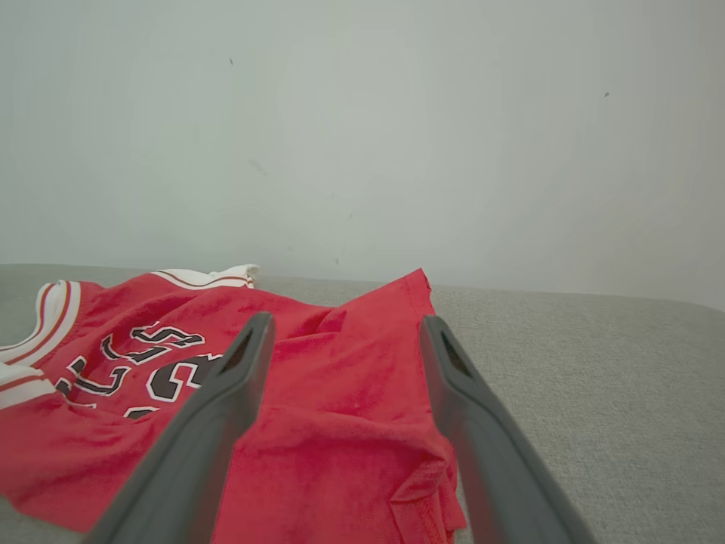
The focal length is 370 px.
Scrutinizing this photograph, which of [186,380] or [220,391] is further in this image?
[186,380]

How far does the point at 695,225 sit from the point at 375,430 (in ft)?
2.209

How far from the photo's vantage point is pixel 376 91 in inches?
21.48

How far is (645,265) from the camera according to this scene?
63.7 centimetres

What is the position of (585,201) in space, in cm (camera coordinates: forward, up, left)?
(59.4, 11.1, -35.1)

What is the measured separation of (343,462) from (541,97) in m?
0.543

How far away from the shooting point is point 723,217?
0.578 meters

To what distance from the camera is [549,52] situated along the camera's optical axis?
19.46 inches

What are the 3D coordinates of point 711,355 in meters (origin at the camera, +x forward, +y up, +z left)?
(0.325, -0.073, -0.305)

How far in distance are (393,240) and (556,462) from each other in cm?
48.5

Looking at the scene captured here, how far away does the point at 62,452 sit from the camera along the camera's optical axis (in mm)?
196

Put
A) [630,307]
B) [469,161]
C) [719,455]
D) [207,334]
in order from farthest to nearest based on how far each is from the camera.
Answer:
[469,161]
[630,307]
[207,334]
[719,455]

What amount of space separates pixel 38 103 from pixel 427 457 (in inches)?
32.62

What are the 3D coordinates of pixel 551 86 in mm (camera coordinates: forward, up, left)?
(515, 256, -260)

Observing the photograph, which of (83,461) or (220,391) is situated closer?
(220,391)

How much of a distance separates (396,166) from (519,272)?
29.3 cm

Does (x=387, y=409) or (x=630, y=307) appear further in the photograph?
(x=630, y=307)

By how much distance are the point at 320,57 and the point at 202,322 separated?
419 mm

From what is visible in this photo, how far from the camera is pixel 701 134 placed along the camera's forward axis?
520mm

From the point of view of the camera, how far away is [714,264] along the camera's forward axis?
24.41 inches

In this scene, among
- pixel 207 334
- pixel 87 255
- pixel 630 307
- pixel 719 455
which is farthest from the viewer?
pixel 87 255

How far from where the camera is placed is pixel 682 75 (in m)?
0.486

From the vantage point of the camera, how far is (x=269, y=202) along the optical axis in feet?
2.167
